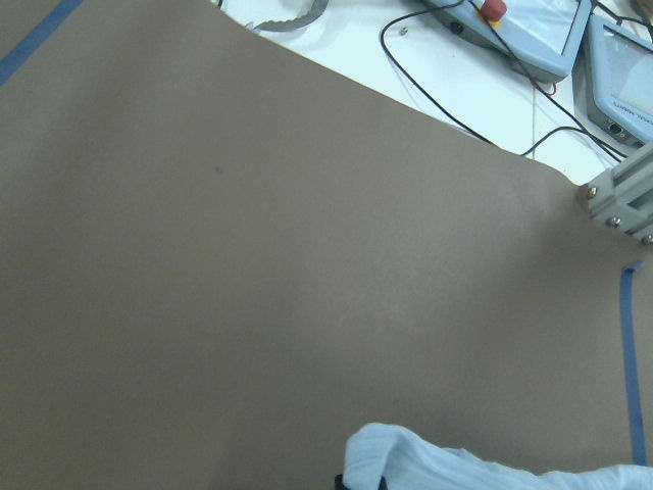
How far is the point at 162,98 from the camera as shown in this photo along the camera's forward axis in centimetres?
27.0

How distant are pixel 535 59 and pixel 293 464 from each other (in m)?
0.559

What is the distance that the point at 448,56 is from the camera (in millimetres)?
567

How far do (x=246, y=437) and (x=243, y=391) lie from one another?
19 millimetres

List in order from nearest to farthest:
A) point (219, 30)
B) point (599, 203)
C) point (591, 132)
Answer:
point (219, 30), point (599, 203), point (591, 132)

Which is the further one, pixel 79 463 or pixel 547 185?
pixel 547 185

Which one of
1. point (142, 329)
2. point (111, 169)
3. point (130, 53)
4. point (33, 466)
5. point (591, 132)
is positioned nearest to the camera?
point (33, 466)

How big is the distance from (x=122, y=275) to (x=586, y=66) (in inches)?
26.16

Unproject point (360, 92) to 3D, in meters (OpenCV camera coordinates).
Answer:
(0.023, -0.107, 0.328)

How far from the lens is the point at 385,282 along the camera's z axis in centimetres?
26.3

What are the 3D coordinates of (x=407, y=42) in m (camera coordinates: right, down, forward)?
(0.094, -0.239, 0.553)

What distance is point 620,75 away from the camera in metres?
0.636

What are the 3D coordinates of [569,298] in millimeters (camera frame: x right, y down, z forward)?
(155, 33, 303)

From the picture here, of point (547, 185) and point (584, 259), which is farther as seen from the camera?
point (547, 185)

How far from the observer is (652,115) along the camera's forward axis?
610 millimetres

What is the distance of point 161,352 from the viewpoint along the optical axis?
0.681ft

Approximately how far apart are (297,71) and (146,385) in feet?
0.716

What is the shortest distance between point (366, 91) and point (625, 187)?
186 mm

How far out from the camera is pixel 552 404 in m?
0.262

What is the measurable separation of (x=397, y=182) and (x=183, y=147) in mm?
131

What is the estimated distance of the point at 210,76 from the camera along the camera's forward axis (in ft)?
0.951

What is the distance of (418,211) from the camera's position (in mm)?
295

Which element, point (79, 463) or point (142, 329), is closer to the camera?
point (79, 463)
